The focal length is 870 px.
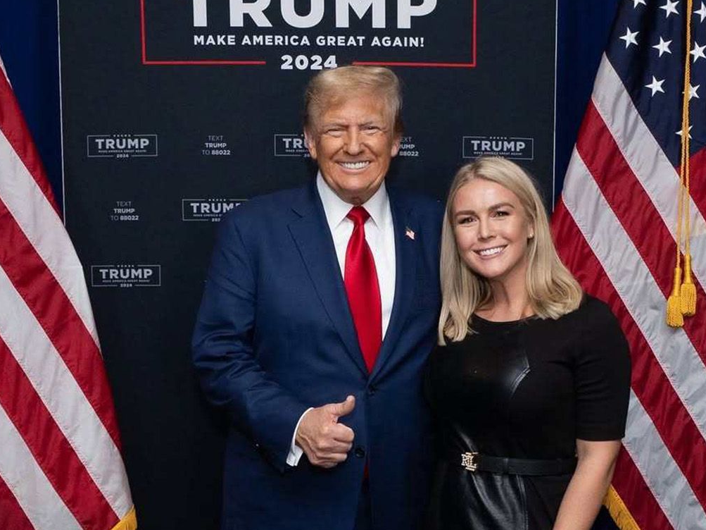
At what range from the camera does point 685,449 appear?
2.58m

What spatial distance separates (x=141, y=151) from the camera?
2.61m

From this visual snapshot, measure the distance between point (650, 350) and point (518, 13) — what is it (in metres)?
1.09

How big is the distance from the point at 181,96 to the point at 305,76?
0.38 metres

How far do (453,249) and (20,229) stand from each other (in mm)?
1251

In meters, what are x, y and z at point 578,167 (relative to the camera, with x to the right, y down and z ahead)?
(0.66, -0.28, 2.60)

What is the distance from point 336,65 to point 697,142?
108 centimetres

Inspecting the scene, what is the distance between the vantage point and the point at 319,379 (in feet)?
6.68

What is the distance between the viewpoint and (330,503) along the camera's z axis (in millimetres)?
2041

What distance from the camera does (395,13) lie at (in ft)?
8.73

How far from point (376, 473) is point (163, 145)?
120cm

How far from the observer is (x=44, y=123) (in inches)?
103

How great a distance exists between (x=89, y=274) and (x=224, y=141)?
0.58m

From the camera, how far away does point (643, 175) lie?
102 inches

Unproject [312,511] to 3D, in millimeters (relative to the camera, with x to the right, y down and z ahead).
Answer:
(-95, 583, 2046)

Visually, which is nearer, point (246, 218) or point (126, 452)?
point (246, 218)

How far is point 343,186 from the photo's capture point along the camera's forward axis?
208 centimetres

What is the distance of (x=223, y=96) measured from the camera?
2.63 meters

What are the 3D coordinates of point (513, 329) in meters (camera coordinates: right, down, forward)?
(0.34, 0.14, 1.87)

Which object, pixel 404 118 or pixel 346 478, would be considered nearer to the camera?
pixel 346 478

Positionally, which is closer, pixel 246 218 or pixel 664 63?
pixel 246 218
